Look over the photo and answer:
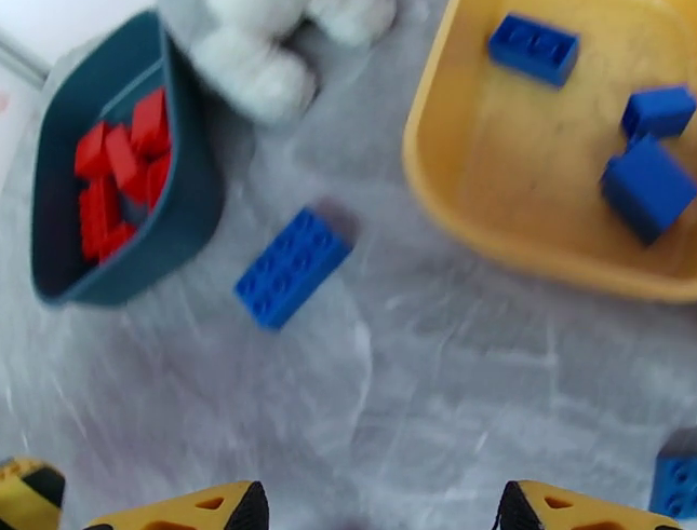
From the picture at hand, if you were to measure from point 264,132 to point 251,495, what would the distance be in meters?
0.26

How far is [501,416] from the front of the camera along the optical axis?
0.667 feet

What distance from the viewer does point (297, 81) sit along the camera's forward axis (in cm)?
27.5

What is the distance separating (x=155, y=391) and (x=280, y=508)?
0.12 m

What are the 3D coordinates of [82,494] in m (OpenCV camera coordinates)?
(-0.225, 0.186, 0.288)

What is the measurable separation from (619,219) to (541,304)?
0.06 metres

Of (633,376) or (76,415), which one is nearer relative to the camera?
(633,376)

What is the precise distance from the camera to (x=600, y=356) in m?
0.19

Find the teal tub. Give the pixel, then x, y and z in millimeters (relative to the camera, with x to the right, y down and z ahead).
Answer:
(178, 186), at (-96, -44, 241)

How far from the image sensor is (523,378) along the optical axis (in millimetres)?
205

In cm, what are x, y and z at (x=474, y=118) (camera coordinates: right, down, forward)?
(7.0, -8.3, 24.1)

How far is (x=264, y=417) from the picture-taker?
24.8 centimetres

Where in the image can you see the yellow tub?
(454, 196)

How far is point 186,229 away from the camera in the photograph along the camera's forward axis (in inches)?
10.36

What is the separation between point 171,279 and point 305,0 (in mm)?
204

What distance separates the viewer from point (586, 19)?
0.773ft

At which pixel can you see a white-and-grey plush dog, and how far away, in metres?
(270, 24), 0.248 metres

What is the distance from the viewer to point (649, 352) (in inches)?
7.22
